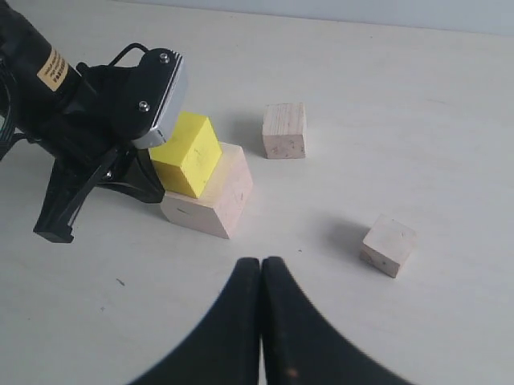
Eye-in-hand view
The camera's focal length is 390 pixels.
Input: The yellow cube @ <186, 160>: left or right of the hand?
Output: To grasp the yellow cube @ <186, 160>, the jaws have to slide left.
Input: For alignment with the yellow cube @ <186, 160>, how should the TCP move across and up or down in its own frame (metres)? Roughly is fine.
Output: Aligning the claw with the yellow cube @ <186, 160> in gripper coordinates takes 0.06m to the left and 0.04m down.
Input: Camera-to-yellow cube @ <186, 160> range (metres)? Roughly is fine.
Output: From the viewpoint of this photo, the yellow cube @ <186, 160> is 0.36m away.
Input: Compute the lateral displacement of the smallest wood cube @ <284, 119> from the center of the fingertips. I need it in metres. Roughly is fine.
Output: The TCP must translate sideways to align with the smallest wood cube @ <284, 119>, by 0.04m to the right.
